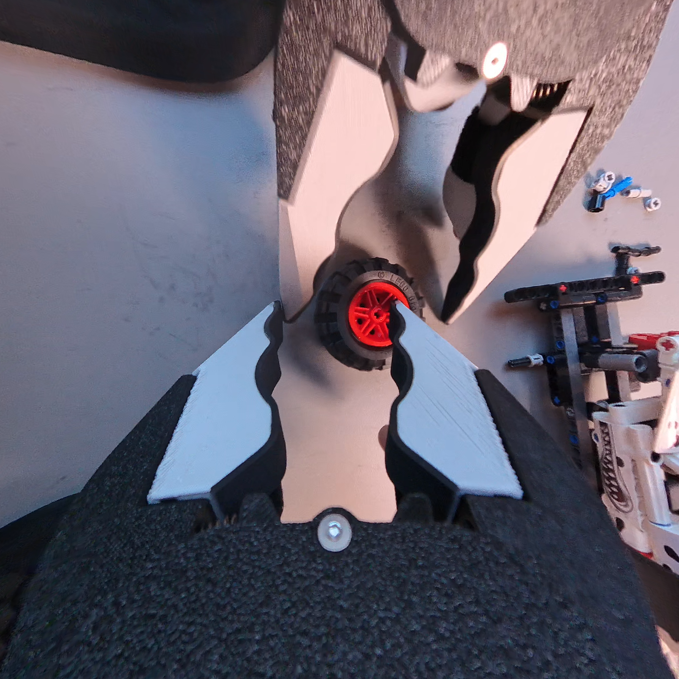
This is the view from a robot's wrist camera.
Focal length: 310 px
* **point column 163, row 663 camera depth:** 39 millimeters
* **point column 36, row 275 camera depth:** 142 millimeters
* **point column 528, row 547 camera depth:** 54 millimeters
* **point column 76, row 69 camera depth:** 139 millimeters
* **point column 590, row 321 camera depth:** 187 millimeters
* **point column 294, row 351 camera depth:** 166 millimeters
